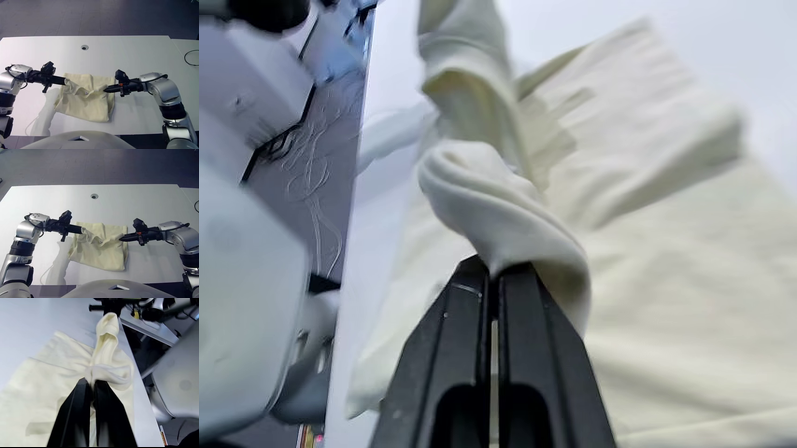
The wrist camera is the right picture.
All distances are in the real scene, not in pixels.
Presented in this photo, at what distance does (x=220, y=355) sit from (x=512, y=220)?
185 millimetres

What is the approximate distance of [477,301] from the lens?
6.8 cm

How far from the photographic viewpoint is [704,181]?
16.9cm

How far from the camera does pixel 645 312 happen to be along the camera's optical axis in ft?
0.483

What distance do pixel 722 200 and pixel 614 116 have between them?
0.339 ft

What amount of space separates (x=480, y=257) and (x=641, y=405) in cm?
11.1

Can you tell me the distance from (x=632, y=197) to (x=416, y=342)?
0.541 feet

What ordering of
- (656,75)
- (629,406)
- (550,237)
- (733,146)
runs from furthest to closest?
(656,75) → (733,146) → (629,406) → (550,237)

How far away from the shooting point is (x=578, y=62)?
26.9cm

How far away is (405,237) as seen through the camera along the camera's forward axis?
244mm

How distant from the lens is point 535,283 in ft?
0.235

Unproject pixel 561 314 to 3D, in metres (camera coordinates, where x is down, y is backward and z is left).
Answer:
(0.018, -0.066, -0.015)

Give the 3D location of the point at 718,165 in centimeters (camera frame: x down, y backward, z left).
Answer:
(-4.4, -17.0, -13.3)

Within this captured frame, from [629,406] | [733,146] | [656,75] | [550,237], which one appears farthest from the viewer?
[656,75]

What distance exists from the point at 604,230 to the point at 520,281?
0.406 feet

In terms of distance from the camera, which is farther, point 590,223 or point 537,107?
point 537,107

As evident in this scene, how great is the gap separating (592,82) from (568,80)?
0.025 meters

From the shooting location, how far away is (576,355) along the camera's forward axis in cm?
6.0

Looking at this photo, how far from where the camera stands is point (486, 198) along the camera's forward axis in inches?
3.14

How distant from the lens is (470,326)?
63 mm

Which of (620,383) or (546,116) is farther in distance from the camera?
(546,116)

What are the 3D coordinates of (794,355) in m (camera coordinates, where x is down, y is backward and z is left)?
(0.049, -0.116, -0.124)

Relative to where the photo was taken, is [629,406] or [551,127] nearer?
[629,406]
